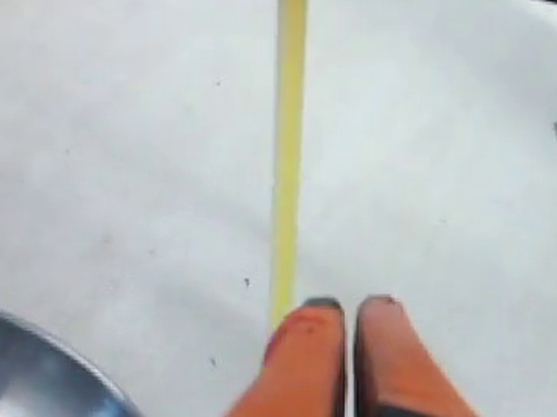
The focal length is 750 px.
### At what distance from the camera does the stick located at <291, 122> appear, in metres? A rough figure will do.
0.38 metres

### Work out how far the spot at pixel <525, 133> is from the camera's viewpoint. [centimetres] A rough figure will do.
41 centimetres

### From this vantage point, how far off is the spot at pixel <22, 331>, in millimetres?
306 millimetres

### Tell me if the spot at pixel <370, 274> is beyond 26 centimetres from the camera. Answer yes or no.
yes

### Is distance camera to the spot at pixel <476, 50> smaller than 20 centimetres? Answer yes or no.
no

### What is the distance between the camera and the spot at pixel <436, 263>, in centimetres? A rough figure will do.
37 centimetres

